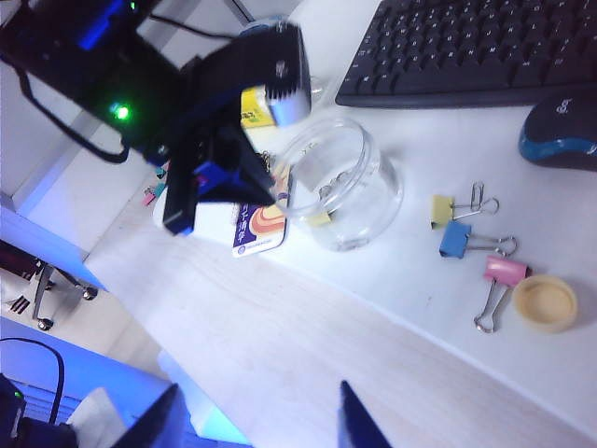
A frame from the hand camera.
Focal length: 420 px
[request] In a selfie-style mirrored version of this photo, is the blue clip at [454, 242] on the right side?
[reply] No.
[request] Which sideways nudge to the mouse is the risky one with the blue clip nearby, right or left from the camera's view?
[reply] Left.
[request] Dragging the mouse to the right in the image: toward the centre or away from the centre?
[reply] Away from the centre.
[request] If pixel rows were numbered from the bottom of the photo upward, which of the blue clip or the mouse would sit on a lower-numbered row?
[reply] The blue clip.
